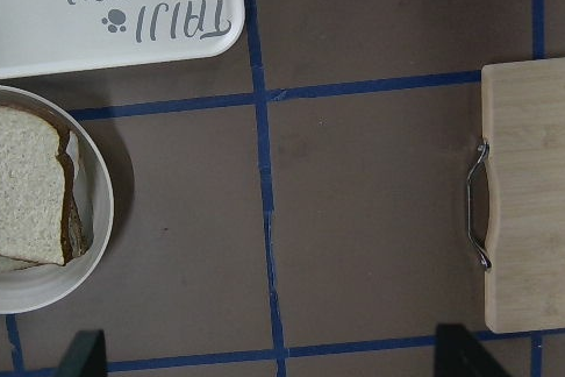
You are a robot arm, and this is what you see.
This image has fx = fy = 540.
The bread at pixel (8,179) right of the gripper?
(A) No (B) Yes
(A) No

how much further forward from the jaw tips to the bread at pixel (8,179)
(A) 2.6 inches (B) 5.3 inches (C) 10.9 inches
(C) 10.9 inches

